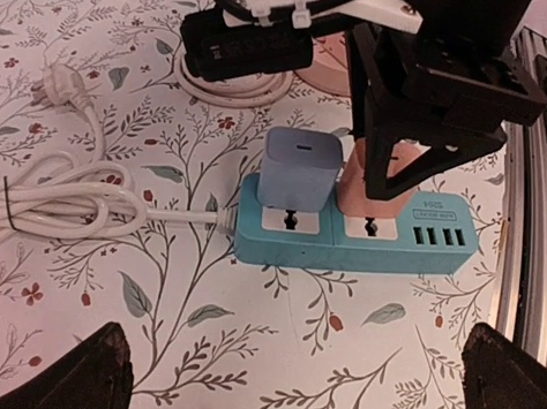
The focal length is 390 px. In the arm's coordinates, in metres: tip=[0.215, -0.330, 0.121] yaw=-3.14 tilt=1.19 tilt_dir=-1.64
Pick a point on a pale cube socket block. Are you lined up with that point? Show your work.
Pale cube socket block: at (353, 203)
Spot straight below the gripper: (253, 401)
Gap right in the picture ≈ 0.048 m
Gap up in the picture ≈ 0.110 m
Picture right, in the arm's axes = (cos(yaw), sin(yaw)) = (cos(-3.14), sin(-3.14)) = (-1.000, -0.002)
Picture up, in the arm's axes = (-sin(yaw), cos(yaw)) = (0.002, -1.000)
Move = gap right × picture right + gap up × picture up = 0.048 × (-1.000, -0.002) + 0.110 × (0.002, -1.000) = (-0.048, -0.110) m
Target = tip + move = (0.215, -0.330) + (-0.048, -0.110) = (0.167, -0.440) m
Length of the move = √((-0.048)² + (-0.110)²) = 0.120 m
Lined up (within 0.02 m)? 0.120 ≥ 0.02, so no
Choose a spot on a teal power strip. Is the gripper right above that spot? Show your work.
Teal power strip: at (431, 240)
Spot straight below the gripper: (253, 401)
Gap right in the picture ≈ 0.105 m
Gap up in the picture ≈ 0.097 m
Picture right, in the arm's axes = (cos(yaw), sin(yaw)) = (cos(-3.14), sin(-3.14)) = (-1.000, -0.002)
Picture up, in the arm's axes = (-sin(yaw), cos(yaw)) = (0.002, -1.000)
Move = gap right × picture right + gap up × picture up = 0.105 × (-1.000, -0.002) + 0.097 × (0.002, -1.000) = (-0.105, -0.097) m
Target = tip + move = (0.215, -0.330) + (-0.105, -0.097) = (0.110, -0.427) m
Length of the move = √((-0.105)² + (-0.097)²) = 0.143 m
Lined up (within 0.02 m)? 0.143 ≥ 0.02, so no
